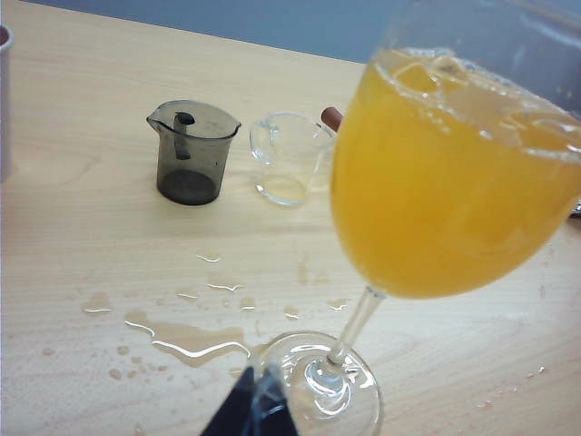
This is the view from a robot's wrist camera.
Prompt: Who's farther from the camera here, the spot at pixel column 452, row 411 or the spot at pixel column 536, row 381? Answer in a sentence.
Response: Of the spot at pixel column 452, row 411 and the spot at pixel column 536, row 381, the more distant from the viewpoint is the spot at pixel column 536, row 381.

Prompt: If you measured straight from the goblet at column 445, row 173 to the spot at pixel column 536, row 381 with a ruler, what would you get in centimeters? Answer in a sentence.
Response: Measured point to point, the goblet at column 445, row 173 and the spot at pixel column 536, row 381 are 24.7 centimeters apart.

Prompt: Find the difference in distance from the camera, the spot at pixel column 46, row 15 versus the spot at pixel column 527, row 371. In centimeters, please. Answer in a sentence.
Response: The spot at pixel column 46, row 15 is more remote from the camera than the spot at pixel column 527, row 371 by 25.0 centimeters.

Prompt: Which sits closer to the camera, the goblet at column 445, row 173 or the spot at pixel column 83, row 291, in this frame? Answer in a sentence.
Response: Of the goblet at column 445, row 173 and the spot at pixel column 83, row 291, nearest the camera position is the goblet at column 445, row 173.

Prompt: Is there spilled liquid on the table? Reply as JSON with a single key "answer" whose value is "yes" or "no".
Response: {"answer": "yes"}

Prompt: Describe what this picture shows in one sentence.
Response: A stemmed glass of orange drink stands on a pale wooden table with spilled liquid on it, with a dark translucent cup and a small clear glass cup behind.

